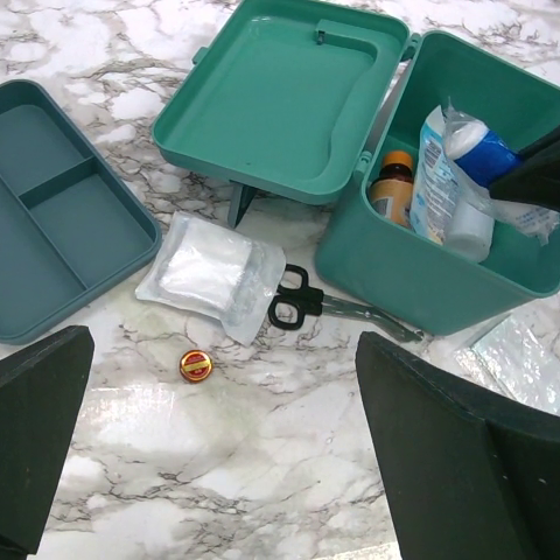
The cap at [195, 366] sits toward which compass direction, west or east, if this photo was taken with the camera level and looking south?
=> East
If you cropped rows off the top of the photo one at a time, which of the cap at [195, 366] or the brown bottle at [390, 195] would disappear first?
=> The brown bottle
Suppose the arm on whichever side of the frame is closer handles the brown bottle at [390, 195]. Is that the left-side arm?
=> No
If the camera pans right, does the cap at [195, 366] leave the frame later or earlier than whatever is at the centre right now?
=> Earlier
Swinging the camera right or left: which one points it more at the dark teal compartment tray at [19, 210]?
=> Left
